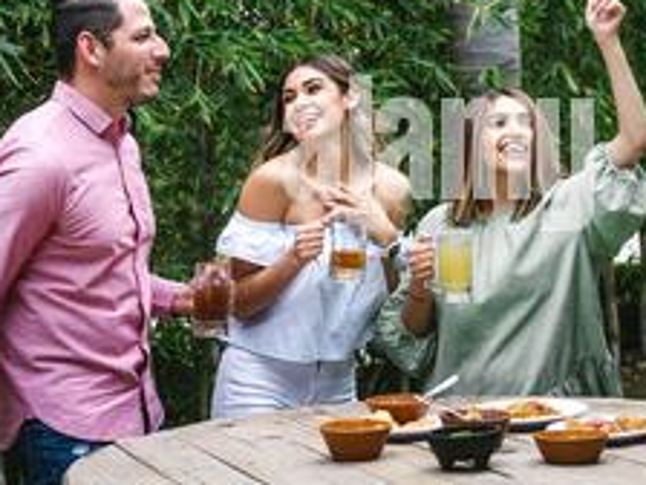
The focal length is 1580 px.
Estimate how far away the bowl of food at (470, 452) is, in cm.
247.1
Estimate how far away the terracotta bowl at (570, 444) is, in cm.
248.8
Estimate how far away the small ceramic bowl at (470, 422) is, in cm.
263.6
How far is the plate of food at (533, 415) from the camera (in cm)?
290.4
